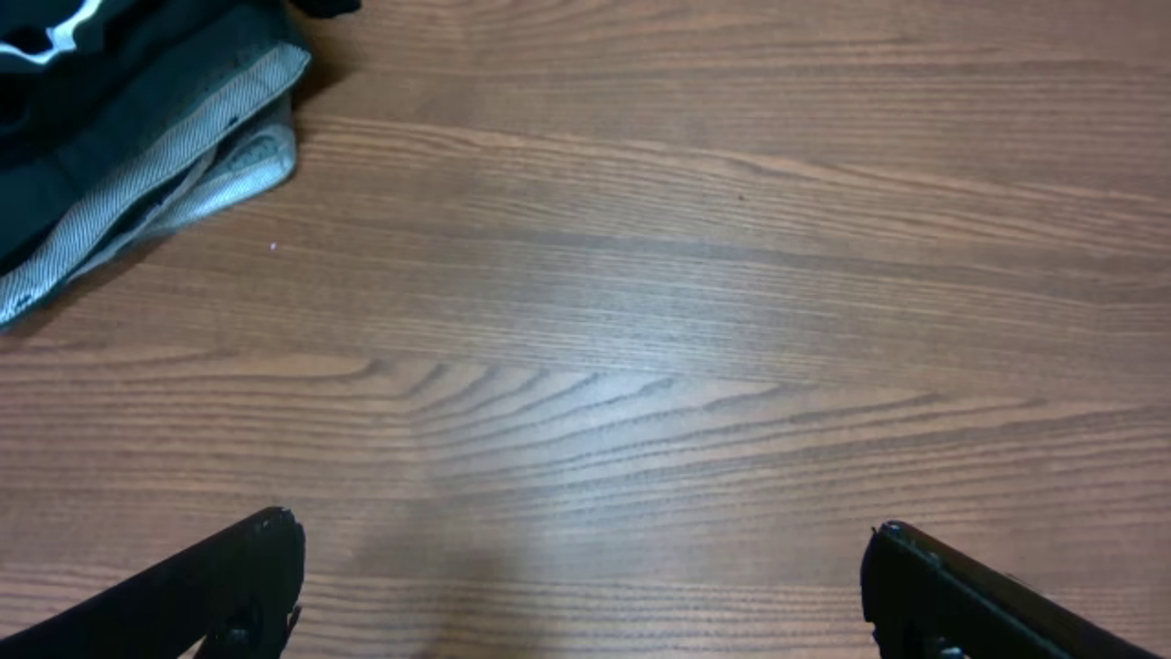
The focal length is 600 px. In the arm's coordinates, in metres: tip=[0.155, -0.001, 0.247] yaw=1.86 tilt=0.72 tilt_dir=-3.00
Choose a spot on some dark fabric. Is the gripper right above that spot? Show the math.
Dark fabric: pixel (50, 180)
Spot straight below the gripper: (528, 503)
Error right in the picture ≈ -0.236 m
Error up in the picture ≈ 0.149 m
Picture right, in the arm's axes = (cos(yaw), sin(yaw)) = (cos(1.86), sin(1.86)) = (-0.285, 0.958)
Picture up, in the arm's axes = (-sin(yaw), cos(yaw)) = (-0.958, -0.285)
Move = error right * picture right + error up * picture up = -0.236 * (-0.285, 0.958) + 0.149 * (-0.958, -0.285) = (-0.075, -0.269) m
New position = tip + move = (0.155, -0.001) + (-0.075, -0.269) = (0.080, -0.270) m
Distance to move = sqrt((-0.075)^2 + (-0.269)^2) = 0.279 m
Lined up (within 0.02 m)? 0.279 >= 0.02, so no
